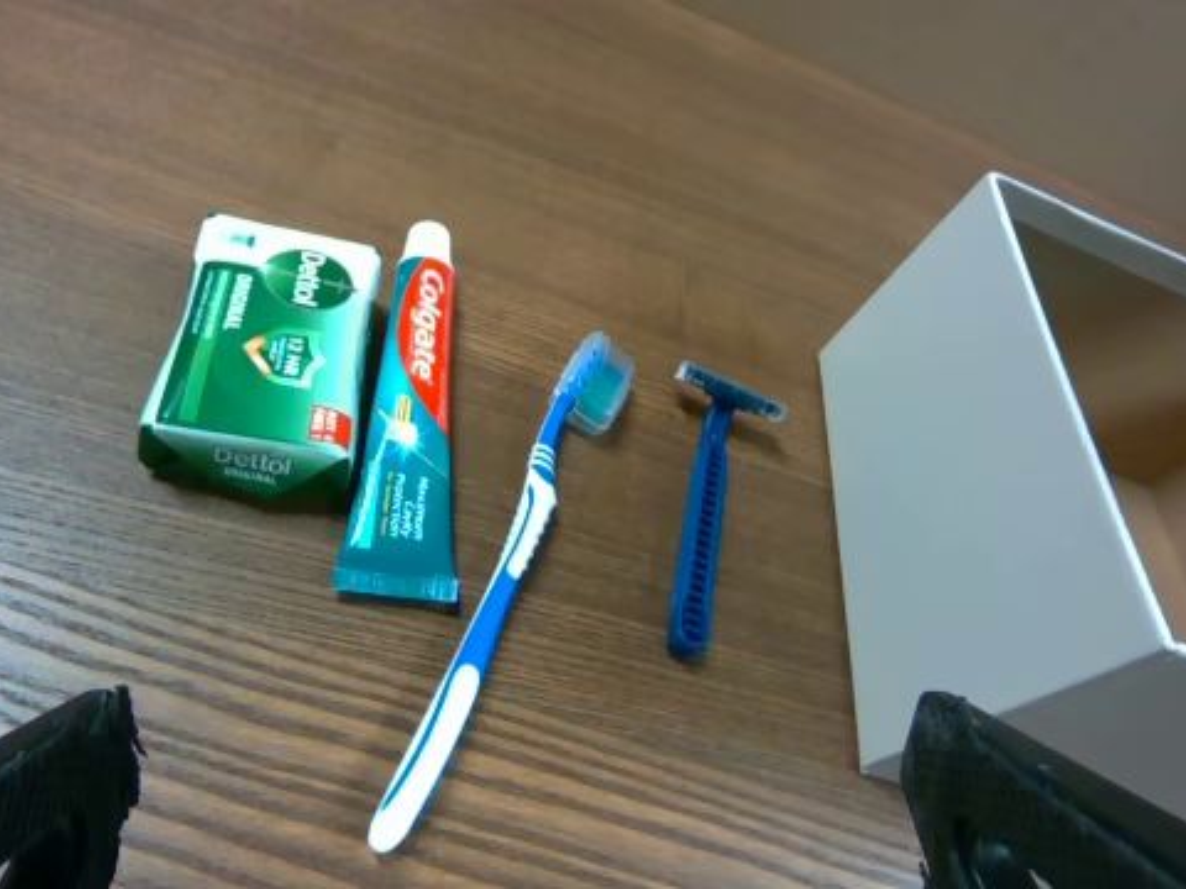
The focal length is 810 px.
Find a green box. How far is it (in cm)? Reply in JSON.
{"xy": [253, 408], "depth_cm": 21.5}
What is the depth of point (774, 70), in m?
0.527
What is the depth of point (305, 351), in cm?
23.0
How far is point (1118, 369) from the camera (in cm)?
33.4
